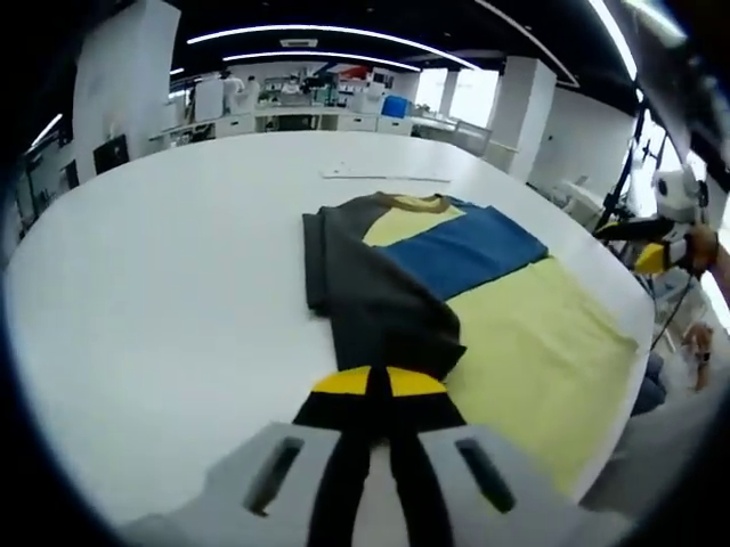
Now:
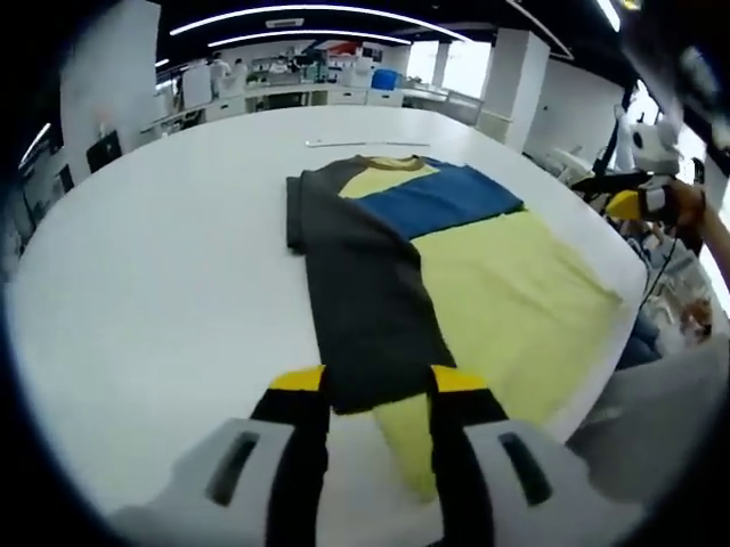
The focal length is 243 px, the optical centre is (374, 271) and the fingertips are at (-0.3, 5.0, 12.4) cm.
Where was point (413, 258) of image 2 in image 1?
[452, 324]
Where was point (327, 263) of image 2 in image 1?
[356, 329]
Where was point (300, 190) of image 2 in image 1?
[323, 235]
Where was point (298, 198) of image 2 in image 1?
[321, 245]
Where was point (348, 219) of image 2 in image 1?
[377, 275]
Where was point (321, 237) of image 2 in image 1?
[349, 298]
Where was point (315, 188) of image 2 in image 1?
[339, 233]
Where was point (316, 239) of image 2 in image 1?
[344, 300]
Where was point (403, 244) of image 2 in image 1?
[438, 305]
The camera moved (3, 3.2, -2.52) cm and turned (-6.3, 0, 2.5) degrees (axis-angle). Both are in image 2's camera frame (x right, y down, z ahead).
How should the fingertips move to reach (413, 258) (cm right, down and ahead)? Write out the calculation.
Match in image 1: (452, 324)
Lens distortion: too large to triangulate
Depth ≈ 22.4 cm
Right of the camera = (x - centre x) * depth / focal length = (413 - 374) * 22.4 / 243 = 3.6 cm
Down from the camera = (y - centre y) * depth / focal length = (258 - 271) * 22.4 / 243 = -1.2 cm
From the fingertips = (right, down, depth) - fingertips = (3.6, -1.2, 22.4) - (-0.3, 5.0, 12.4) = (3.9, -6.2, 10.0) cm
Between the fingers? no
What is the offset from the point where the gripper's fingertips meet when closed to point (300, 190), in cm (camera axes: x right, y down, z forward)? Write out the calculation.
Match in image 1: (323, 235)
Lens distortion: too large to triangulate
Depth ≈ 28.7 cm
Right of the camera ≈ -9.5 cm
Down from the camera ≈ -10.2 cm
From the fingertips = (right, down, depth) - fingertips = (-9.5, -10.2, 28.7) - (-0.3, 5.0, 12.4) = (-9.2, -15.2, 16.3) cm
Between the fingers? no
